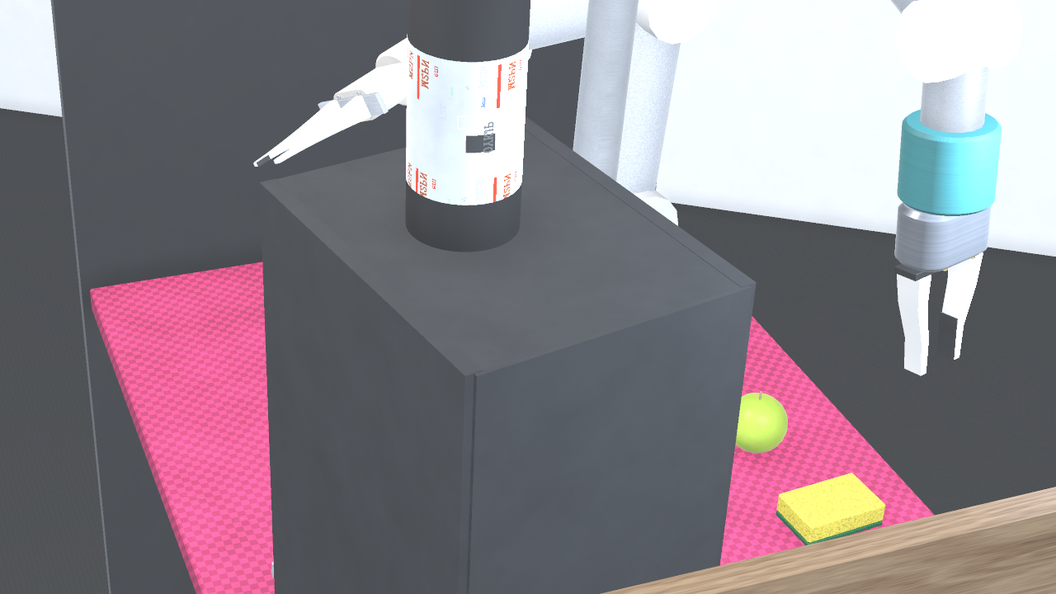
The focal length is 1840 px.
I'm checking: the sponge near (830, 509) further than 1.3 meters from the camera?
yes
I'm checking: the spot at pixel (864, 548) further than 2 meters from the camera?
no
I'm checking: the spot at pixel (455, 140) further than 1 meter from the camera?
yes
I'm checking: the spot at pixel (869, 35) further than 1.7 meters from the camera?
yes
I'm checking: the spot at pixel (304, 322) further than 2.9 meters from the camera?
no
